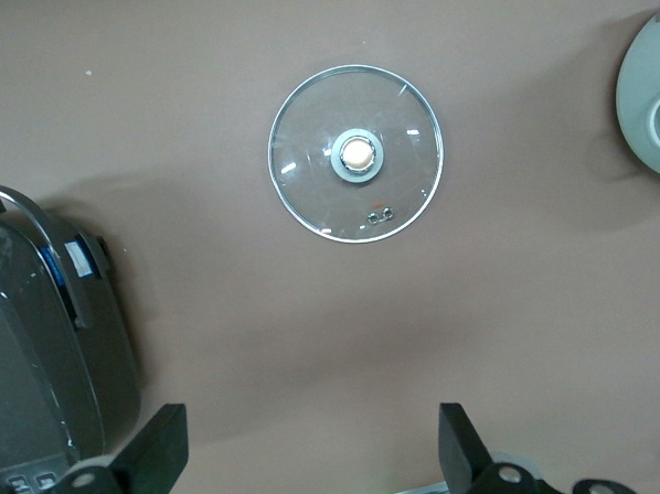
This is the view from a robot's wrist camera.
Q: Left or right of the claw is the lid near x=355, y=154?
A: Right
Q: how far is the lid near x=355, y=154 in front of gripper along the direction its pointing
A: 0.389 m
